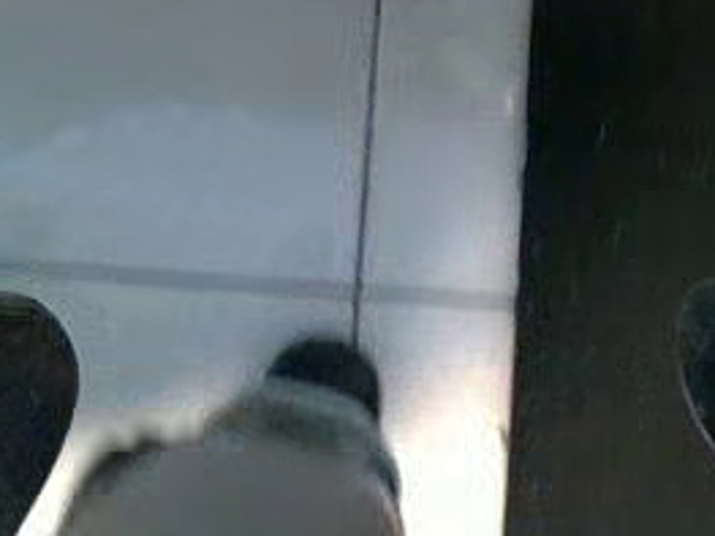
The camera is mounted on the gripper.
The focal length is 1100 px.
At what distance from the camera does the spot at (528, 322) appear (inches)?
Roughly 24 in.

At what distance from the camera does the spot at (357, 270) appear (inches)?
Roughly 24 in.

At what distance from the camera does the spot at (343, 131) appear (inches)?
Roughly 24 in.

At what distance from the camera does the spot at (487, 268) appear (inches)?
Roughly 24 in.

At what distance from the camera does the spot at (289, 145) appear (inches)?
Roughly 24 in.

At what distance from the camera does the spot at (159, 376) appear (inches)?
Roughly 24 in.

